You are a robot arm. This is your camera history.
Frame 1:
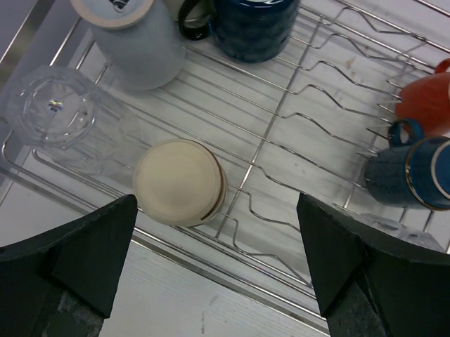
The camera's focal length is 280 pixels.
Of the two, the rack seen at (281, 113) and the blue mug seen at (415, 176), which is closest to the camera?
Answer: the blue mug
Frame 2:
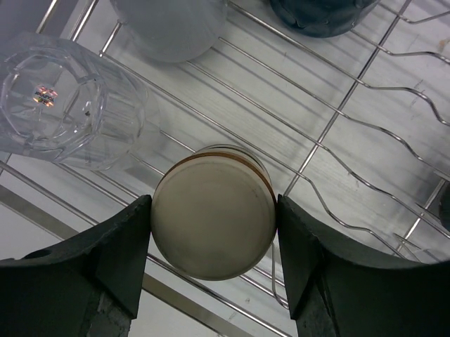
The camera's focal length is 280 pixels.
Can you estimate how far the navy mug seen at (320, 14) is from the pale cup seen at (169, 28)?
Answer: approximately 3.9 inches
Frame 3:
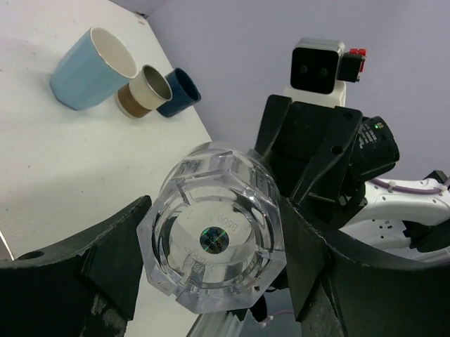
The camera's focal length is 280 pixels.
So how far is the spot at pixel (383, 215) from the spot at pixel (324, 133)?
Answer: approximately 9.6 inches
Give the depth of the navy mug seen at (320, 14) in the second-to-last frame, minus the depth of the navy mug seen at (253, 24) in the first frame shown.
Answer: -2.0 inches
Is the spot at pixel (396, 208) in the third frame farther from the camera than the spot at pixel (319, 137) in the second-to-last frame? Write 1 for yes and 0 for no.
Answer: 1
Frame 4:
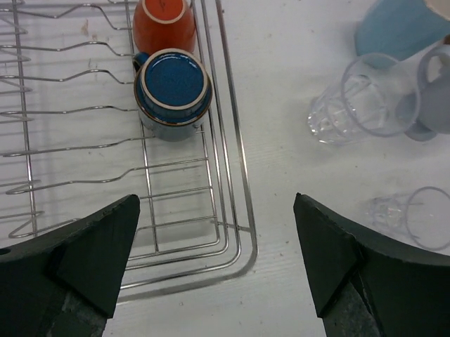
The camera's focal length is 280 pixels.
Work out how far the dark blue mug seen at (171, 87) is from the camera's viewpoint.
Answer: approximately 8.2 inches
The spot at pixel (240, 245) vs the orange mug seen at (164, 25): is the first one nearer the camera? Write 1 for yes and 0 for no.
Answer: 0
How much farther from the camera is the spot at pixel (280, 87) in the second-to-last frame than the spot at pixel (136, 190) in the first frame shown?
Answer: 23.7 inches
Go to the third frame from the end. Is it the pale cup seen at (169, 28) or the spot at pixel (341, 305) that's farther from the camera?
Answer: the pale cup seen at (169, 28)
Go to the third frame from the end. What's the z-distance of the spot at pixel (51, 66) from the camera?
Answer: approximately 5.4 inches
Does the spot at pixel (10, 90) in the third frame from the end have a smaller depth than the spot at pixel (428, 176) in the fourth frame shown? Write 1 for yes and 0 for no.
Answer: 1
